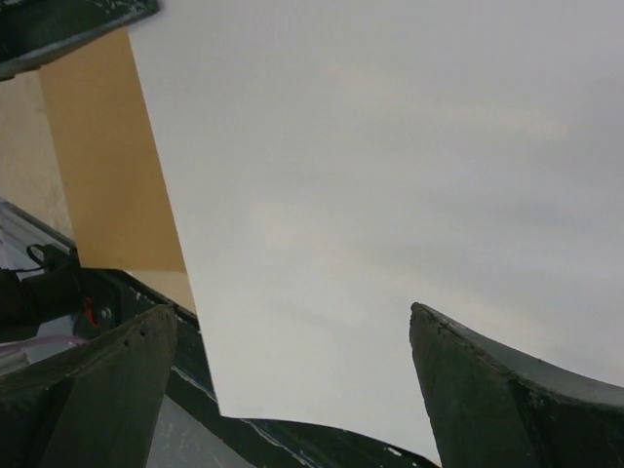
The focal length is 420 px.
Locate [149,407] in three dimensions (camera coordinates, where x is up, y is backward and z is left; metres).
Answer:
(-0.049, -0.118, 0.046)

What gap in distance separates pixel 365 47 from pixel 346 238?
119mm

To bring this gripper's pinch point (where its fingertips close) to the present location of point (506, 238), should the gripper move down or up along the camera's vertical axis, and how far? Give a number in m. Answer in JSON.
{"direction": "up", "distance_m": 0.026}

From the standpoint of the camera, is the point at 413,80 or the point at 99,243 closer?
the point at 413,80

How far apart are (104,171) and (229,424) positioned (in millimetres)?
300

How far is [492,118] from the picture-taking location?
0.721 feet

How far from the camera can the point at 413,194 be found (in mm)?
253

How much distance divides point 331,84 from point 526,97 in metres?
0.114

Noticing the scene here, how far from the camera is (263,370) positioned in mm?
364

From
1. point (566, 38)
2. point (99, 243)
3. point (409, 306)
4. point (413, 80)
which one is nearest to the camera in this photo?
point (566, 38)

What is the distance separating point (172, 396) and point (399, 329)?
31.6 cm

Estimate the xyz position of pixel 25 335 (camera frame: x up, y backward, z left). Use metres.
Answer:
(-0.121, -0.484, 0.340)

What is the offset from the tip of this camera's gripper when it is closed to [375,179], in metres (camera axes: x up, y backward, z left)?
(0.062, -0.118, -0.047)

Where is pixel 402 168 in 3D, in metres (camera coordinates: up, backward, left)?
(0.039, -0.254, -0.053)

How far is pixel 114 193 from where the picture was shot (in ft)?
1.492

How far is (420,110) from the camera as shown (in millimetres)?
241

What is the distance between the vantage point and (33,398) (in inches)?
2.61

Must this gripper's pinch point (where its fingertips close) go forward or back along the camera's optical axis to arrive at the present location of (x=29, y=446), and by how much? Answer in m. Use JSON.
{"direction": "back", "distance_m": 0.083}

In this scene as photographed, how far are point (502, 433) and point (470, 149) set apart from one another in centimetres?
17.6

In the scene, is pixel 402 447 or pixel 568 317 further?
pixel 402 447

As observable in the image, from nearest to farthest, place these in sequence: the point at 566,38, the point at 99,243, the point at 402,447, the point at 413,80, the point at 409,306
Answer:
the point at 566,38
the point at 413,80
the point at 409,306
the point at 402,447
the point at 99,243

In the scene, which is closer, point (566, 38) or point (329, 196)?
point (566, 38)

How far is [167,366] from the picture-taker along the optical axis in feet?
0.444

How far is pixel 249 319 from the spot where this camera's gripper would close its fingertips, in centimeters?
22.4

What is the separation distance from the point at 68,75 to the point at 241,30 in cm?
27.7

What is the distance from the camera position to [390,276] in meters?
0.274

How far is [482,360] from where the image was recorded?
0.301 ft
